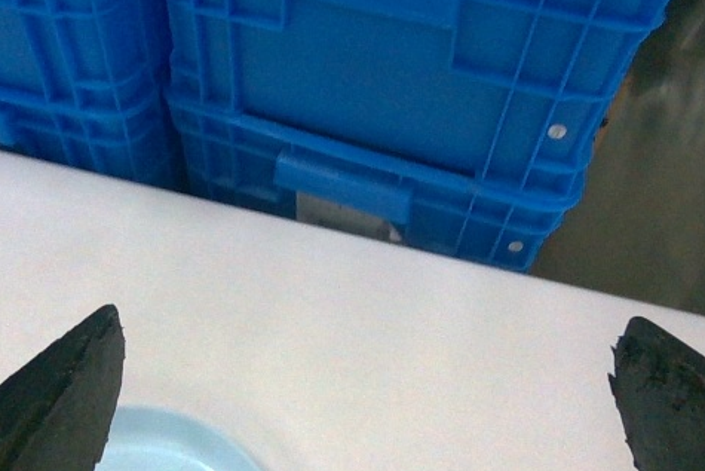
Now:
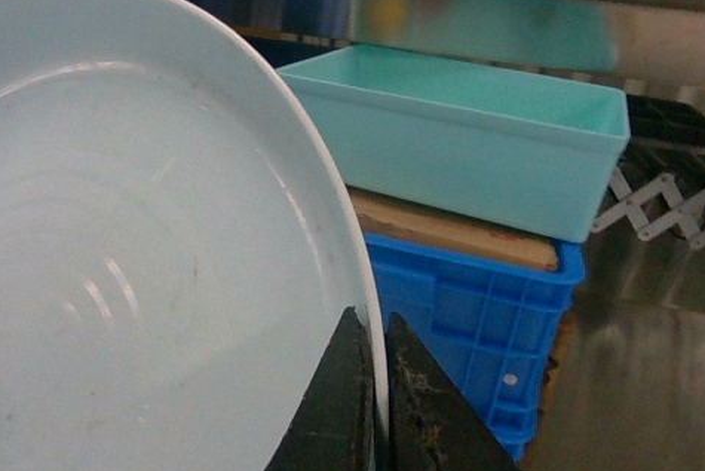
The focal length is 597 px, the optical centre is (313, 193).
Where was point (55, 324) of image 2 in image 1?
out of view
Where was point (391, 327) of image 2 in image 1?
on the gripper
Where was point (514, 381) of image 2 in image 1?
[562, 133]
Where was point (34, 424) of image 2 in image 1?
out of view
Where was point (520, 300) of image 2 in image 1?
[587, 16]
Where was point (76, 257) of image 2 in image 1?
out of view
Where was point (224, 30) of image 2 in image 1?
out of view
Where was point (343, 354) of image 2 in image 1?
on the gripper
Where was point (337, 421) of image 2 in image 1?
on the gripper
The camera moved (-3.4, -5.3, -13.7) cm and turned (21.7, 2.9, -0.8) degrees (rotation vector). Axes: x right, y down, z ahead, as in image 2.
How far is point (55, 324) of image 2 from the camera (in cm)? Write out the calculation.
Match in image 1: out of view, so can't triangulate
Estimated depth: about 13.1 cm
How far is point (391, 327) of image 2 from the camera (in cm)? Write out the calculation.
Match in image 1: it moves with the camera, so can't triangulate
Estimated depth: about 9.4 cm
